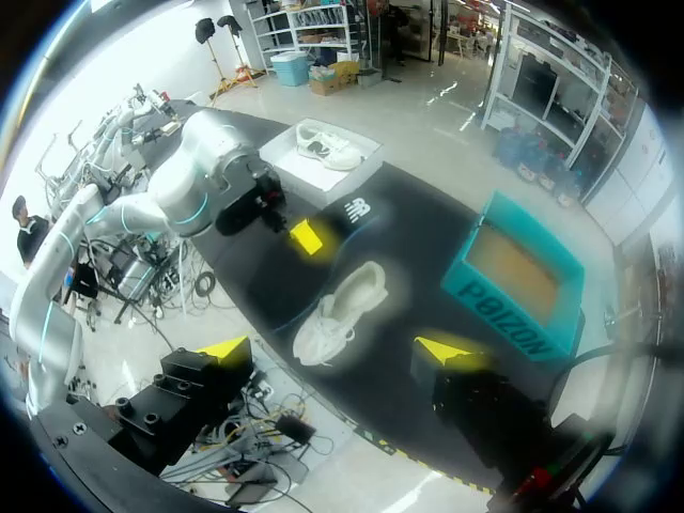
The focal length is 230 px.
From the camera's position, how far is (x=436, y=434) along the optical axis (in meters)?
0.388

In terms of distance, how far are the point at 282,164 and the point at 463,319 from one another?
821 mm

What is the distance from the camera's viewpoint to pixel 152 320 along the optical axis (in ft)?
4.620

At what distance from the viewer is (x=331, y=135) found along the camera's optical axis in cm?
73.9

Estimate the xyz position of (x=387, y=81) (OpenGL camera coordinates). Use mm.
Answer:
(831, 2800, -2682)

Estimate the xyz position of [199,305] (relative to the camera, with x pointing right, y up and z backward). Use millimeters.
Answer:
(-1004, -341, -1435)

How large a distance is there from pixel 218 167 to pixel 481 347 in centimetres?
69.5

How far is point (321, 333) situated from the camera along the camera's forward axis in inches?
18.55

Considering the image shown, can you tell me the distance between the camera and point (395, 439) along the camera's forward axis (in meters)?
0.400

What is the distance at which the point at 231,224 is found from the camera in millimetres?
290

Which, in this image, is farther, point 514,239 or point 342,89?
point 342,89

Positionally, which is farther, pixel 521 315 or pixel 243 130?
pixel 243 130

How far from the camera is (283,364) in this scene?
1117mm

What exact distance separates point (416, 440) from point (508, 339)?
0.359 metres

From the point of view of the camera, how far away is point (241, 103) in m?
2.928

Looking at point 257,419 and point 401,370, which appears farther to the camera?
point 257,419

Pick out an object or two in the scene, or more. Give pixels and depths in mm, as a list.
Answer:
- sneaker [342,311]: 495 mm
- white box [332,189]: 614 mm

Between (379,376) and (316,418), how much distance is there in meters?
0.771
